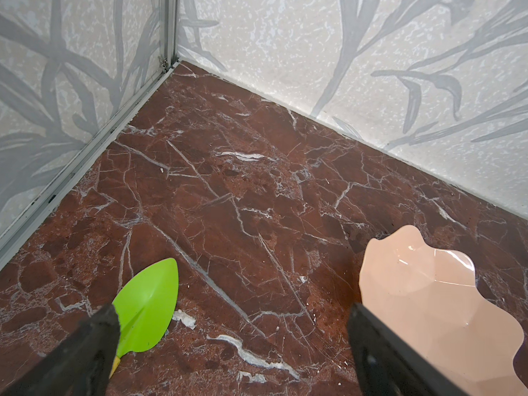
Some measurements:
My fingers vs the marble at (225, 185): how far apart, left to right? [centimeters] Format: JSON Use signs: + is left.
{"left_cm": 0.8}

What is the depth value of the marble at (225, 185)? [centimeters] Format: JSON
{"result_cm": 42.3}

